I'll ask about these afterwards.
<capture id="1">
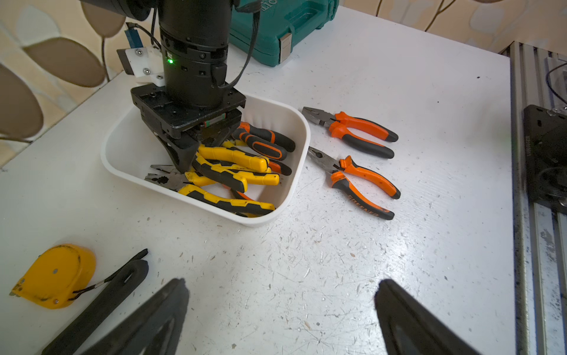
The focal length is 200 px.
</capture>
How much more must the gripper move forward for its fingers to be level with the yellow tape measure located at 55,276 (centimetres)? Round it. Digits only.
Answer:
9
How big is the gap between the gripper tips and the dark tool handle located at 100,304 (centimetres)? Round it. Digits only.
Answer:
24
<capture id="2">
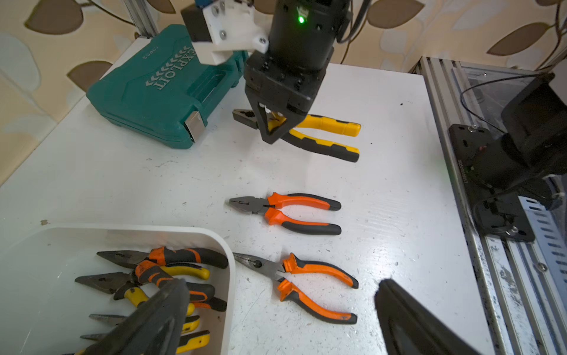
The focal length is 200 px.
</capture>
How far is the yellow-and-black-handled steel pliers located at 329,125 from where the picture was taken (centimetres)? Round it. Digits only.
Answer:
24
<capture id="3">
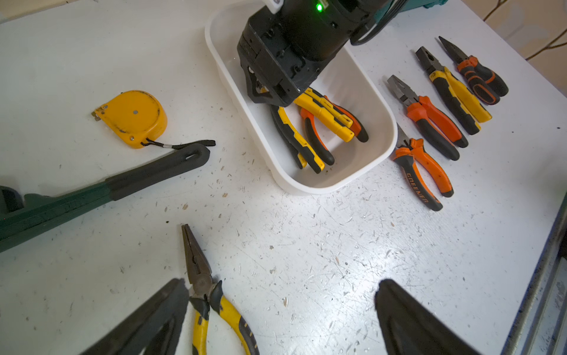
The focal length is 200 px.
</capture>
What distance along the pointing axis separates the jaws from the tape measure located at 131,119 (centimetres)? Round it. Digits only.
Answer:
16
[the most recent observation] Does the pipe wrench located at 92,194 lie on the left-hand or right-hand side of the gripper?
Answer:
left
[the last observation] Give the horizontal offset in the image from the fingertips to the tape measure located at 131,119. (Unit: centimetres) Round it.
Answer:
left by 17
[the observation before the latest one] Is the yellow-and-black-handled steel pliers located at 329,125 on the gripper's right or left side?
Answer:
right
